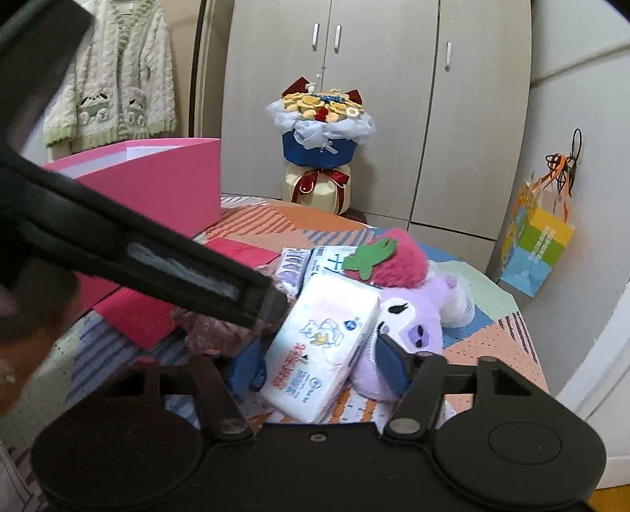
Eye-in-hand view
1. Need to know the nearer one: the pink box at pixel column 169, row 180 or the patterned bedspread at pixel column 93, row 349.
The patterned bedspread.
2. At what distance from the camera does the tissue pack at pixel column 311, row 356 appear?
144 mm.
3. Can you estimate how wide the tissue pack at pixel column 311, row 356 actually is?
42 mm.
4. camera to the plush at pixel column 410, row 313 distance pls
170 mm.
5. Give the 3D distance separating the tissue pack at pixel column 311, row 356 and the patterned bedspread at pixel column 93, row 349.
162 mm.
